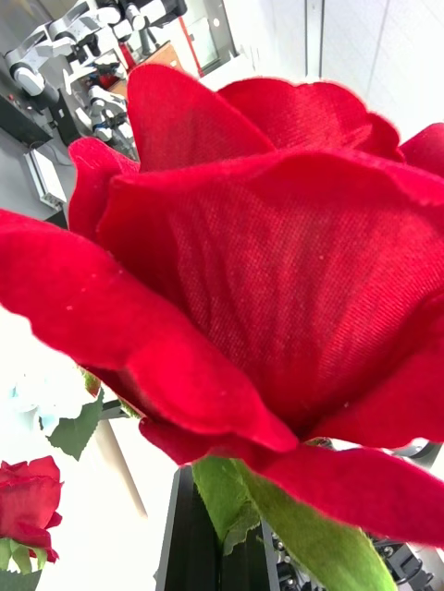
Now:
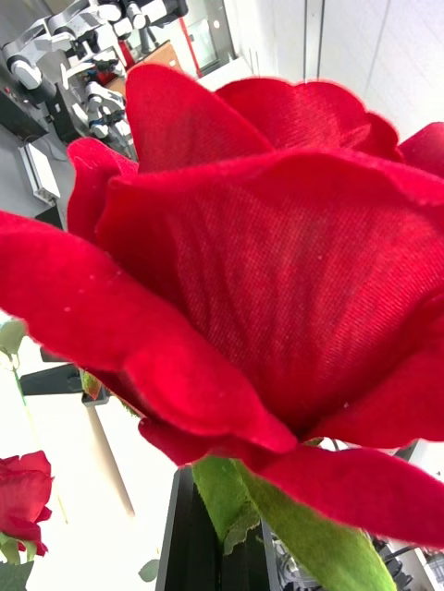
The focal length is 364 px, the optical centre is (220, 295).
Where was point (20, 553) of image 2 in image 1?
[32, 560]
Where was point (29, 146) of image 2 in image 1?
[34, 152]
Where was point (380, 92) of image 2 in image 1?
[384, 83]
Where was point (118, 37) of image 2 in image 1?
[119, 39]
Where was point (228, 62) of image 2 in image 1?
[229, 60]
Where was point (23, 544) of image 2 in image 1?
[34, 551]
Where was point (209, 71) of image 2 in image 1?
[210, 70]
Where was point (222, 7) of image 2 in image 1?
[221, 5]
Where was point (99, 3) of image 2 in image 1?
[98, 6]
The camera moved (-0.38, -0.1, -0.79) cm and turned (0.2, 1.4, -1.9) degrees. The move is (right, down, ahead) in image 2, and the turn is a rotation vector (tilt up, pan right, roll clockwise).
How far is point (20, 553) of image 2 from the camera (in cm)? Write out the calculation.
Same point in image 1: (32, 560)
Lens distortion: too large to triangulate
Depth by eye ≈ 31.0 cm
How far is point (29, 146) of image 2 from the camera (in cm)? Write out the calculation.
Same point in image 1: (34, 152)
Lens distortion: small
Without the rotation = (34, 152) rotated by (-0.2, -1.4, 1.9) degrees = (28, 145)
Parallax in x = 28 − 29 = -1 px, too small to triangulate
Depth by eye ≈ 242.0 cm
